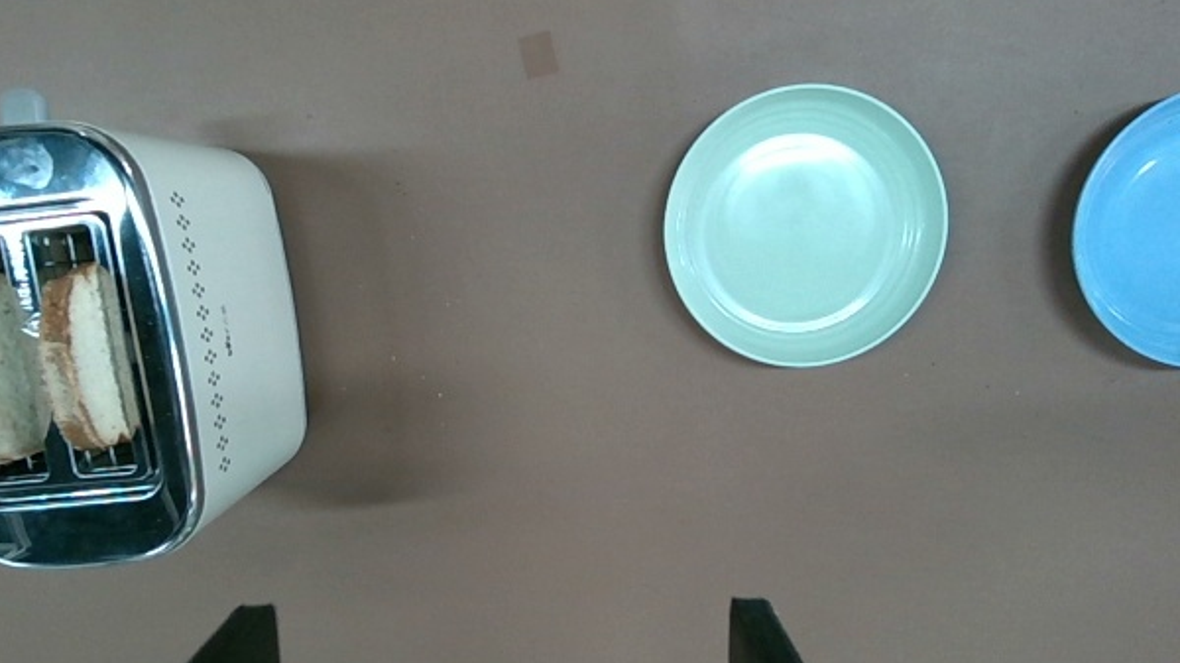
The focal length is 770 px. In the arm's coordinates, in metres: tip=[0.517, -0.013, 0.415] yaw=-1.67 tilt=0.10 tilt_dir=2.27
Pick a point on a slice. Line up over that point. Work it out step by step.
Slice: at (85, 357)
Going straight down, the gripper lands at: (581, 325)
Offset right in the picture ≈ -0.245 m
Offset up in the picture ≈ 0.017 m (measured parallel to the ground, though from here the point appears below the landing spot)
Picture right, in the arm's axes = (cos(yaw), sin(yaw)) = (cos(-1.67), sin(-1.67)) = (-0.099, -0.995)
Picture up, in the arm's axes = (-sin(yaw), cos(yaw)) = (0.995, -0.099)
Move = offset right × picture right + offset up × picture up = -0.245 × (-0.099, -0.995) + 0.017 × (0.995, -0.099) = (0.041, 0.242) m
New position = tip + move = (0.517, -0.013) + (0.041, 0.242) = (0.558, 0.229) m
Length of the move = √(0.041² + 0.242²) = 0.245 m
Lined up before moving (within 0.02 m)? 0.245 ≥ 0.02, so no
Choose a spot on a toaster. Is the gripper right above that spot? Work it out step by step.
Toaster: at (28, 199)
Going straight down, the gripper lands at: (581, 325)
Offset right in the picture ≈ -0.285 m
Offset up in the picture ≈ 0.097 m
Picture right, in the arm's axes = (cos(yaw), sin(yaw)) = (cos(-1.67), sin(-1.67)) = (-0.099, -0.995)
Picture up, in the arm's axes = (-sin(yaw), cos(yaw)) = (0.995, -0.099)
Move = offset right × picture right + offset up × picture up = -0.285 × (-0.099, -0.995) + 0.097 × (0.995, -0.099) = (0.125, 0.274) m
New position = tip + move = (0.517, -0.013) + (0.125, 0.274) = (0.642, 0.261) m
Length of the move = √(0.125² + 0.274²) = 0.301 m
Lined up (within 0.02 m)? 0.301 ≥ 0.02, so no
